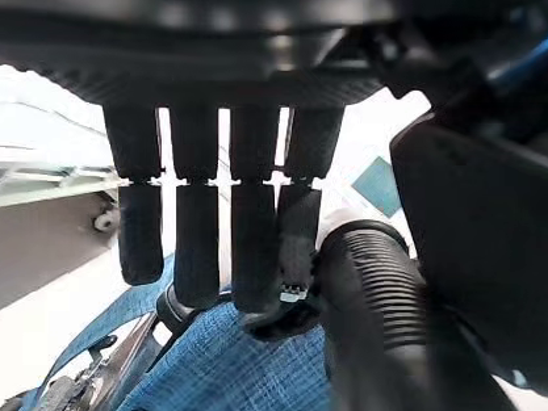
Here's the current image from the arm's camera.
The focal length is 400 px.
Along the viewing direction, how far away is the spot at pixel (158, 93) (inches)?
around 3.3 inches

Let me check the distance from the spot at pixel (158, 93) to the spot at pixel (421, 194). Use inches.
around 2.2 inches

Distance of the spot at pixel (59, 183) from the lens (inches)?
around 23.7 inches

